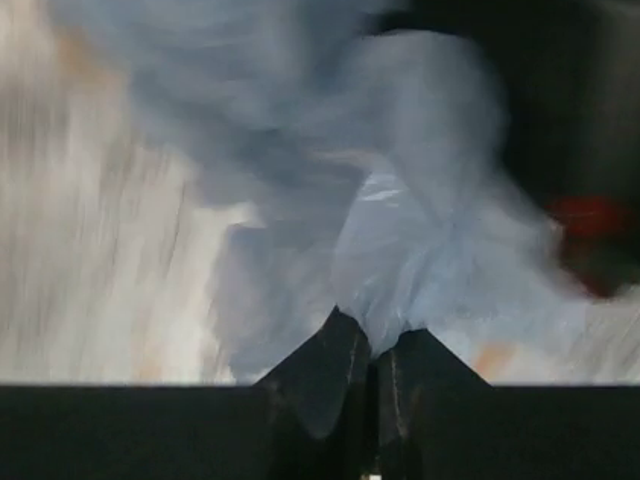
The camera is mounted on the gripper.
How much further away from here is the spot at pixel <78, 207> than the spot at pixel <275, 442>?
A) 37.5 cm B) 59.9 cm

A

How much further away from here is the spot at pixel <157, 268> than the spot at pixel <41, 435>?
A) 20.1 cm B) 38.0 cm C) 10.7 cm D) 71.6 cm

B

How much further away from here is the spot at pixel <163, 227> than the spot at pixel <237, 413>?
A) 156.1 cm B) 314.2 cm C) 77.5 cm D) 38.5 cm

D

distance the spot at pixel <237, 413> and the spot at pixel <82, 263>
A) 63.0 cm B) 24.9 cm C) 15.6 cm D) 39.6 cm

D

